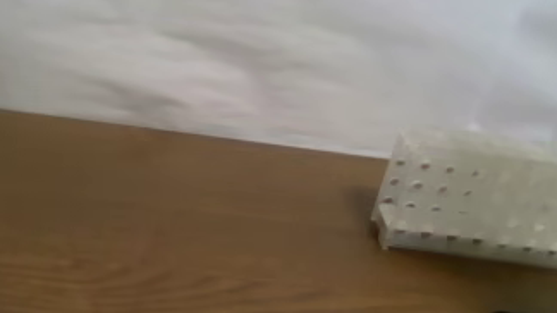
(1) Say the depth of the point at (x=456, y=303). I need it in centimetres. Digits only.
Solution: 44.3
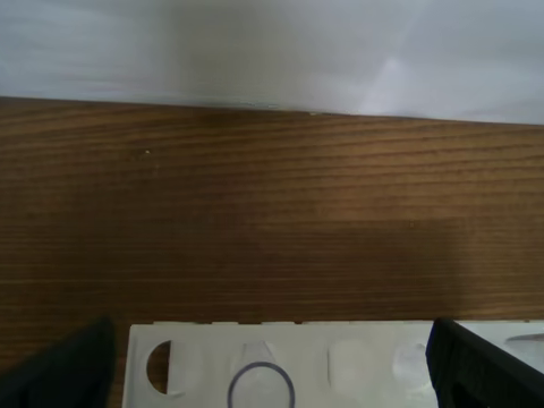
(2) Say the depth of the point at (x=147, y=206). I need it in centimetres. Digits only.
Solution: 23.4
